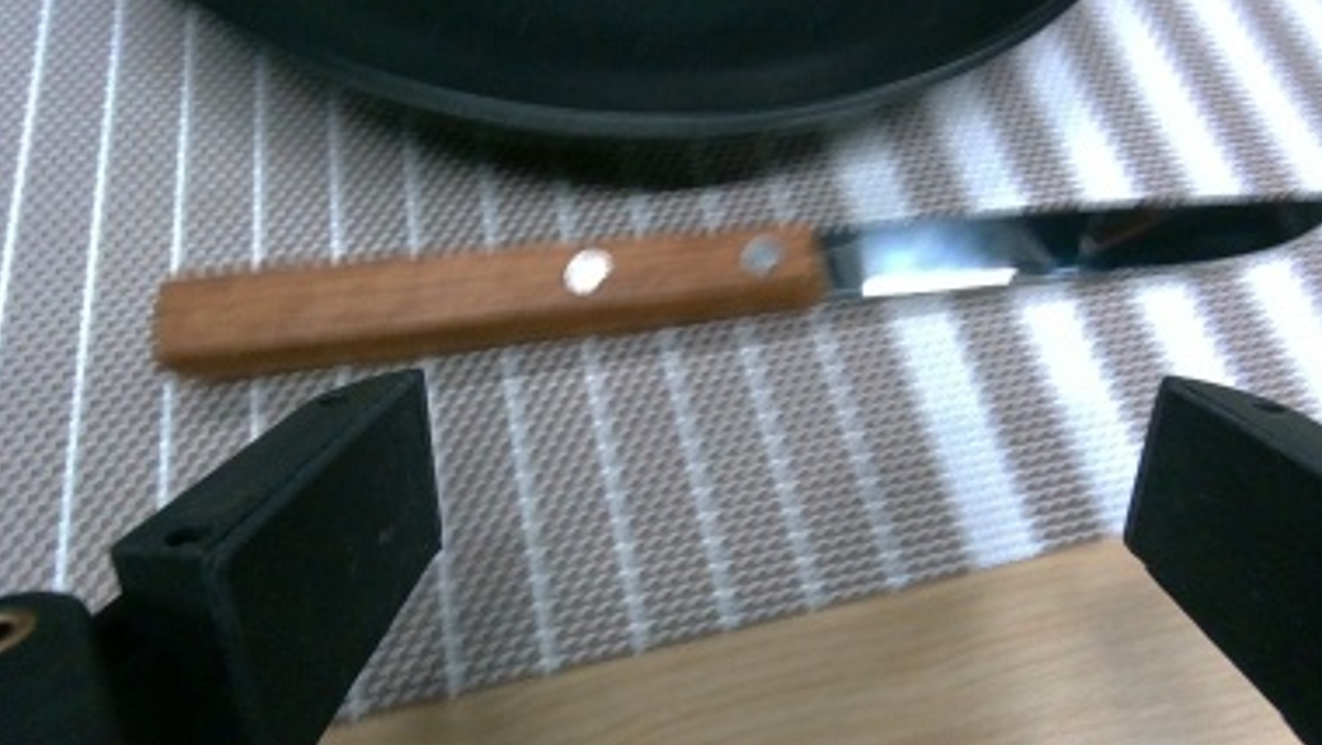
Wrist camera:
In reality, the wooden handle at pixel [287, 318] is 1.4 cm wide.
